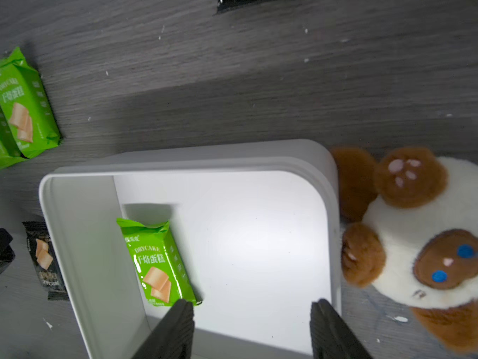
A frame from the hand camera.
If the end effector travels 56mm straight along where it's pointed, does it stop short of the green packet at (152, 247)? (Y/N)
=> Y.
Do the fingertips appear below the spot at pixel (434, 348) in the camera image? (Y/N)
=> N.
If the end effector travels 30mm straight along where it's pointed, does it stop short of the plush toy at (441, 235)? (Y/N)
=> N.
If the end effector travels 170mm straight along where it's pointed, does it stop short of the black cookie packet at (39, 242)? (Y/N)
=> N.
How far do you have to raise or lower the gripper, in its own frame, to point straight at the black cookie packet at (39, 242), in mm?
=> 79mm down.
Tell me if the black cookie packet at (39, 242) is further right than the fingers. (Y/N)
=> N.
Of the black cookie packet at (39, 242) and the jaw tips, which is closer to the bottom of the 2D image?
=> The jaw tips.
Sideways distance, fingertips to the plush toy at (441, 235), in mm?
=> 79mm right.
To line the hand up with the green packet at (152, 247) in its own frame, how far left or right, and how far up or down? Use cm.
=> 8.5cm left; 4.3cm down.
